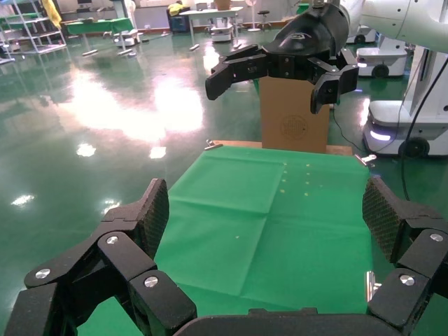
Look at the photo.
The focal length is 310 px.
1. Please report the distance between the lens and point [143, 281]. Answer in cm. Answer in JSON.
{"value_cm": 8.9}
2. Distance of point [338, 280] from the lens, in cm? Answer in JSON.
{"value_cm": 59.8}
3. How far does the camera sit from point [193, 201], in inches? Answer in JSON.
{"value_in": 32.4}
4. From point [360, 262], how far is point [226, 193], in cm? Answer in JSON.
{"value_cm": 38.1}
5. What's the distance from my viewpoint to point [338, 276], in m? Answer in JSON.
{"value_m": 0.606}
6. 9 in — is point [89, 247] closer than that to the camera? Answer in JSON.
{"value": true}
